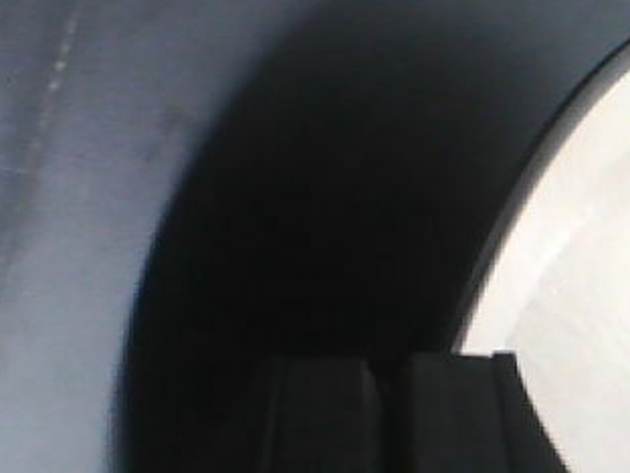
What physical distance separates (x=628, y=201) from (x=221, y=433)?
0.18 m

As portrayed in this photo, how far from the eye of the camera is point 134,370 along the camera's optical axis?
0.20m

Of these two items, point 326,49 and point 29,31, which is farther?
point 326,49

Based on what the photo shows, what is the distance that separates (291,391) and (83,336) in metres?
0.10

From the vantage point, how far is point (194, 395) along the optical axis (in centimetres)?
20.6

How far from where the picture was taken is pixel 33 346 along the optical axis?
0.18m

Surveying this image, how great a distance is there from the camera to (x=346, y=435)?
3.77 inches

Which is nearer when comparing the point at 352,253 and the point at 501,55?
the point at 352,253

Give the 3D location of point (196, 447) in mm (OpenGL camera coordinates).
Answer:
(-23, -42, -204)

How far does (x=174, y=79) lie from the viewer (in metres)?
0.19

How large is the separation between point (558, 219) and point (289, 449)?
13.9cm

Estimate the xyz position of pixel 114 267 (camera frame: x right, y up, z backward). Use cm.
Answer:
(-3.7, -0.6, -19.0)

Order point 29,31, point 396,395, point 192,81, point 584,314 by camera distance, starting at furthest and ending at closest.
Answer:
1. point 584,314
2. point 192,81
3. point 29,31
4. point 396,395

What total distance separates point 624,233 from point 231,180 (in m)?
0.11

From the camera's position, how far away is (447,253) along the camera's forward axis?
0.828 feet

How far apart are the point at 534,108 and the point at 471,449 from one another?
0.19m

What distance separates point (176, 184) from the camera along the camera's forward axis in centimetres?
19.6

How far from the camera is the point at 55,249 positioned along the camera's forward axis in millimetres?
182

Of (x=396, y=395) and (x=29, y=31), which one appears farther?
(x=29, y=31)

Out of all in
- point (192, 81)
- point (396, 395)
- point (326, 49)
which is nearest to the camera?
point (396, 395)

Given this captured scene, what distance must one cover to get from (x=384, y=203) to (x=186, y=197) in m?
0.06

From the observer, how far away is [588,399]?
0.850ft

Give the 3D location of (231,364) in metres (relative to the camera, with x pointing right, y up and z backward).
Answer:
(-0.017, -0.027, -0.211)
